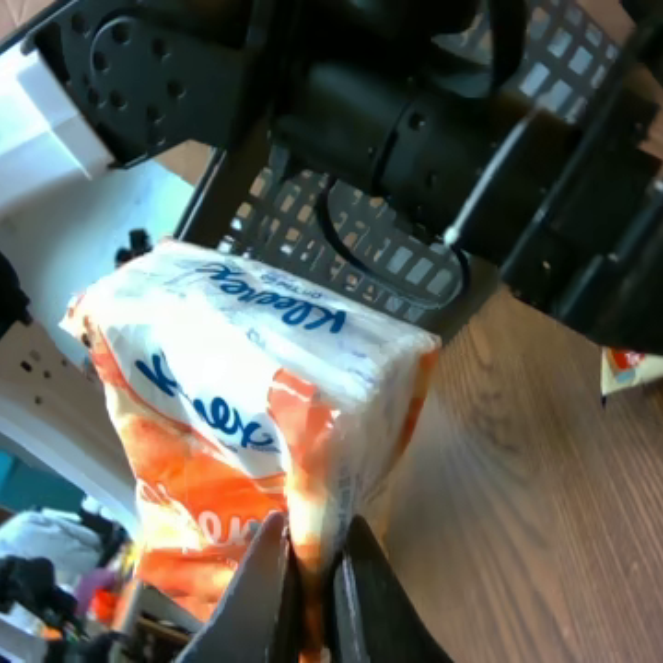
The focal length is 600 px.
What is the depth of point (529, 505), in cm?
36.4
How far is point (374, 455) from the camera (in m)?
0.09
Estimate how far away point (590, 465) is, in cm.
33.6
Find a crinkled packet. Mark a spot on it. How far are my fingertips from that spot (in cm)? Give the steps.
Where the fingertips would meet: at (313, 548), depth ~ 9.5 cm
Crinkled packet: at (266, 378), depth ~ 8.8 cm
Forward = object depth - fingertip depth = 8.8 - 9.5 = -0.7 cm
Right of the fingertips ~ -0.7 cm
Down from the fingertips ~ -2.8 cm
Total distance = sqrt(forward**2 + right**2 + down**2) = sqrt((-0.7)**2 + (-0.7)**2 + (-2.8)**2) = 3.0 cm
